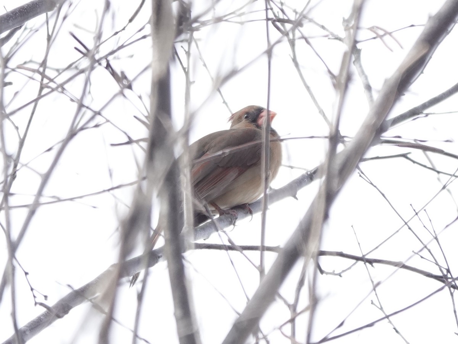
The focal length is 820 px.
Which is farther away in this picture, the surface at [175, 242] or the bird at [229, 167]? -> bird at [229, 167]
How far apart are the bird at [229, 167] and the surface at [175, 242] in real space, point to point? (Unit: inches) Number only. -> 13.5
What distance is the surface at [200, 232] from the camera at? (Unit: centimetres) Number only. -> 58.0
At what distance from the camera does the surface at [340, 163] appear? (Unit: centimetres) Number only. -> 38.7
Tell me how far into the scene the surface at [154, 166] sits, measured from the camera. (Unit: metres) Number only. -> 0.353
